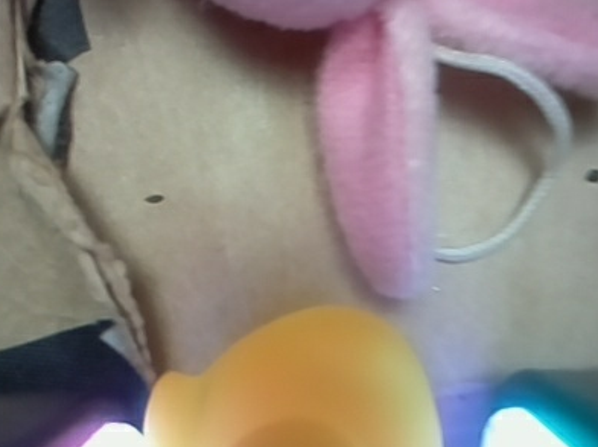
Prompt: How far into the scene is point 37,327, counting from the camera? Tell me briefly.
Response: It's roughly 6.3 cm from the lens.

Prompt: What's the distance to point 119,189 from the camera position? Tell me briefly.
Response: Roughly 6.4 cm from the viewpoint.

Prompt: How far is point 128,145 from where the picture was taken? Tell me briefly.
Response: Around 6.4 cm.

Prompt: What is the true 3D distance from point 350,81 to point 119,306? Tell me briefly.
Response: My estimate is 3.9 cm.

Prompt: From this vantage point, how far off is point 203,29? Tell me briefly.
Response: The camera is 6.5 cm from point 203,29.

